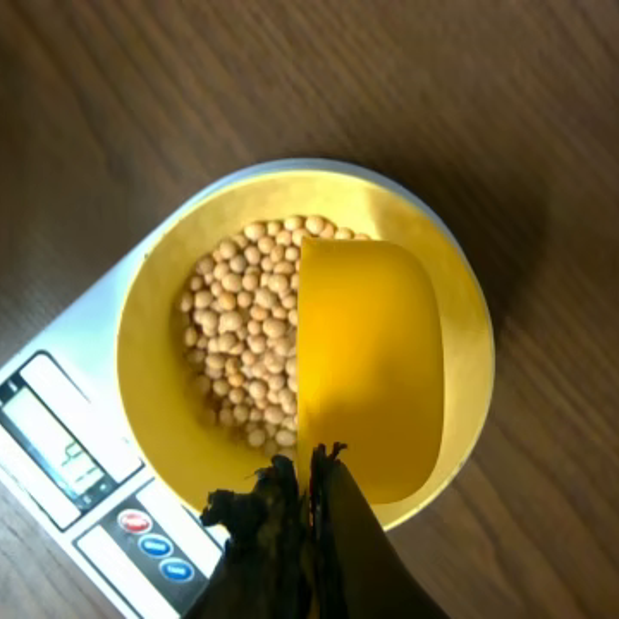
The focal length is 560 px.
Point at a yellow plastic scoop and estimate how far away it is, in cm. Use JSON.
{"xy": [370, 361], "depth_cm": 11.5}
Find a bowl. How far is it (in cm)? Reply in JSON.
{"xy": [202, 463], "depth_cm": 19.3}
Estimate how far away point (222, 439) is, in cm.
20.7
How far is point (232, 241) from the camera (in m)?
0.200
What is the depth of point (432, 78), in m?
0.245
